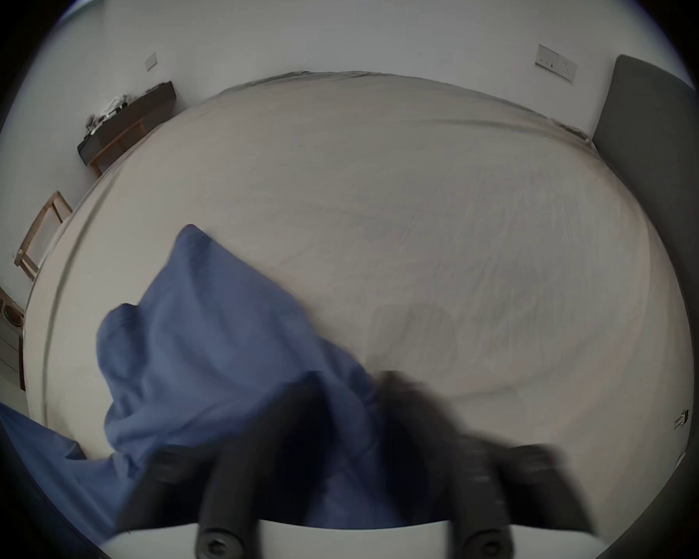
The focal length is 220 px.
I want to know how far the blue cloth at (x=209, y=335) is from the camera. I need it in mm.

That's 125 mm.

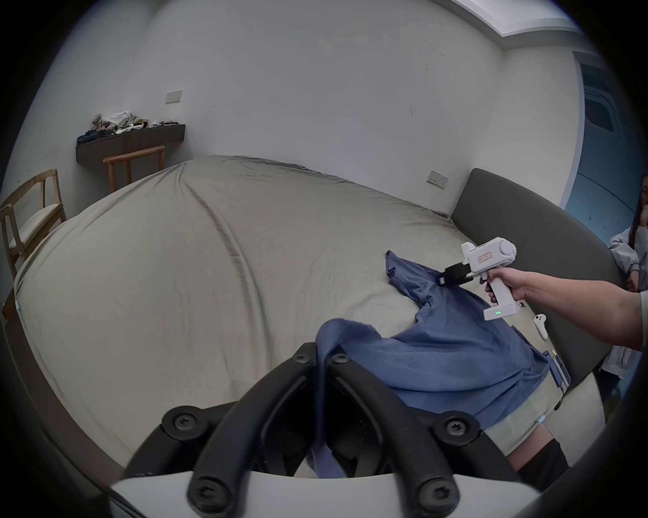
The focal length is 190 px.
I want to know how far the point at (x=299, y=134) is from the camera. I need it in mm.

That's 1105 mm.

